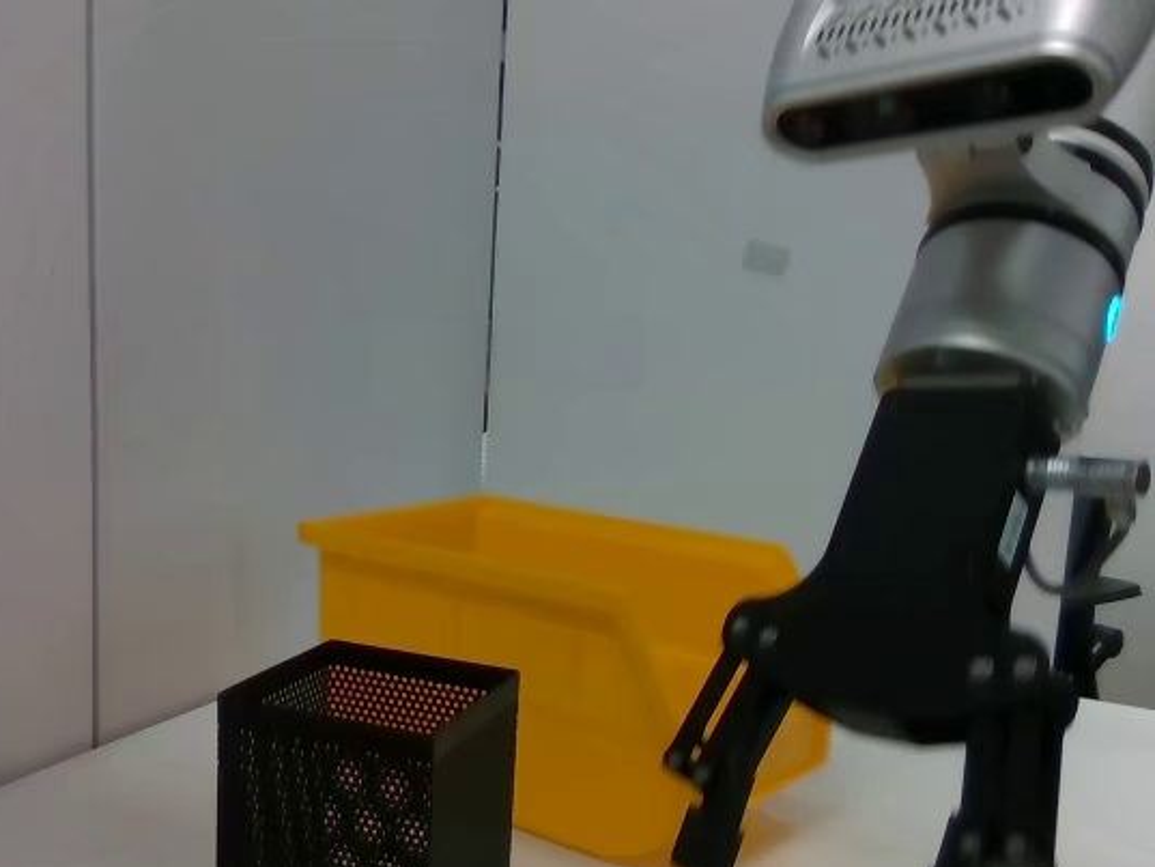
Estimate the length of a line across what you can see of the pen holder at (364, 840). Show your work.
Actual span ≈ 9.5 cm
Edge pixels: (218, 835), (511, 839)
Span in pixels = √((511 − 218)² + (839 − 835)²) = 293 px
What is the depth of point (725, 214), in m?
0.883
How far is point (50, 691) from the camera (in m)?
0.617
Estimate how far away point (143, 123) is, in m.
0.617
